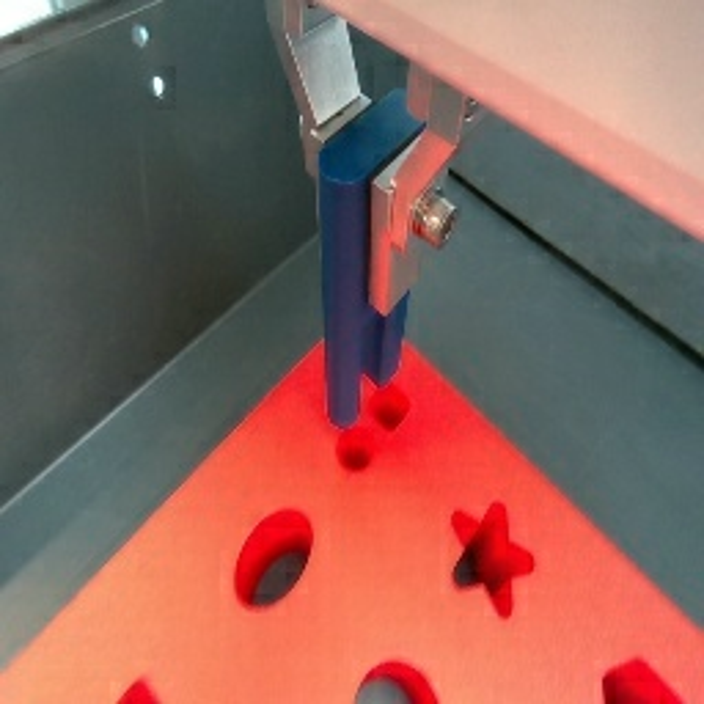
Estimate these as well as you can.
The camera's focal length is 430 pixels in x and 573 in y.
Query: From the camera's point of view, is the spot at pixel (691, 493) or the spot at pixel (485, 496) farther away? Answer in a sentence.
Result: The spot at pixel (691, 493) lies farther out.
Query: I'd like to know the distance between the spot at pixel (133, 64) and the spot at pixel (691, 493). No need to be exact. Tell me briefly.
Result: 37 cm
Query: Give me the range from the camera to the spot at pixel (688, 427). No need to be exact. Tell me briefly.
Result: About 28 cm from the camera.
Query: Work out how much farther the spot at pixel (474, 257) lies from the camera than the spot at pixel (86, 215) does. No need to be exact. Answer in a sentence.
Result: The spot at pixel (474, 257) is farther by 12 cm.
Query: How much distance separates the camera from the spot at pixel (133, 64)? No need to be exact. Answer in a sentence.
Result: The depth is 22 cm.
Query: Say whether the spot at pixel (457, 408) is located less than 40 cm from the camera that shot this.
Result: Yes.
Query: What is the true 3D distance from the spot at pixel (86, 215) to the spot at pixel (485, 496)? No need to be exact. Answer in a sentence.
Result: I'd say 23 cm.
